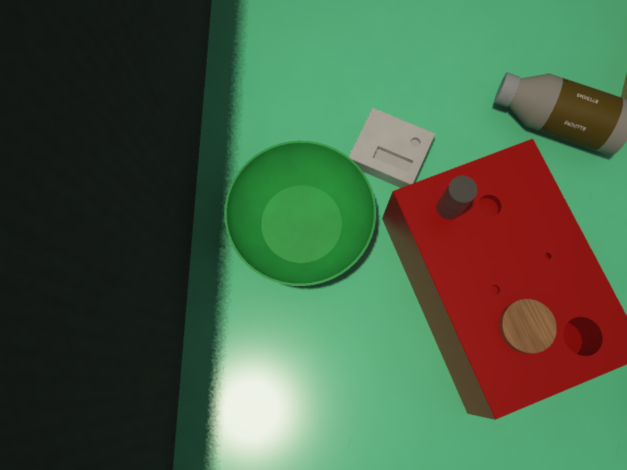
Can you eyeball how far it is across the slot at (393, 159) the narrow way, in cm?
About 1.3cm.

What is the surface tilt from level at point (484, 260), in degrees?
About 0°.

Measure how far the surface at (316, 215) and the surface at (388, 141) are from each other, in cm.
About 9.8cm.

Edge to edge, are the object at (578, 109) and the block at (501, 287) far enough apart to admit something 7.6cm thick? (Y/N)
N.

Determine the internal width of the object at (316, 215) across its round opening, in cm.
About 12.9cm.

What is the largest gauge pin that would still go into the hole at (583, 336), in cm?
About 2.9cm.

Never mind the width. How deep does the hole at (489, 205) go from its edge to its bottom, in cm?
About 0.9cm.

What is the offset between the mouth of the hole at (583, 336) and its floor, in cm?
About 3.5cm.

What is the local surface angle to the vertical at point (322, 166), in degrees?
About 37°.

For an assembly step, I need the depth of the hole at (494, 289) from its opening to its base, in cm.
About 0.4cm.

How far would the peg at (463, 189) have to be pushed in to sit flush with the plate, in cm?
About 4.5cm.

